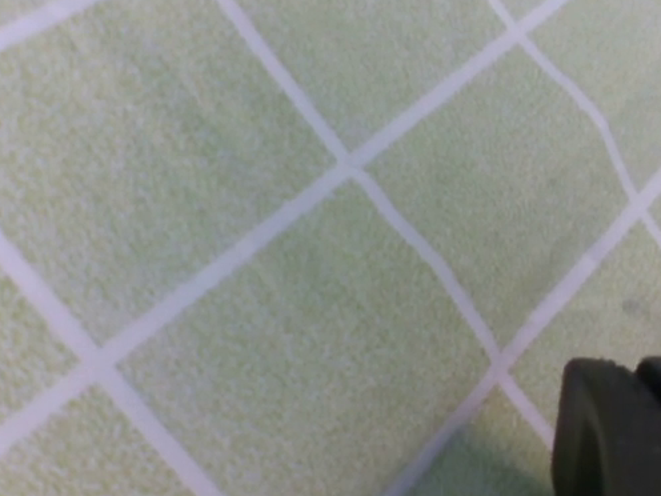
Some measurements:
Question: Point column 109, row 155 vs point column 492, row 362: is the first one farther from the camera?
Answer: no

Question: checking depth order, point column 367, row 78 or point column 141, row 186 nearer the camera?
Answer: point column 141, row 186

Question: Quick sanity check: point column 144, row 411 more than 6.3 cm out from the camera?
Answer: yes

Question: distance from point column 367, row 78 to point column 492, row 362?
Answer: approximately 4.8 cm

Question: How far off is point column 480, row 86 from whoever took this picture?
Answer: approximately 13.7 cm

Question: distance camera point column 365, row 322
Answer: approximately 11.4 cm

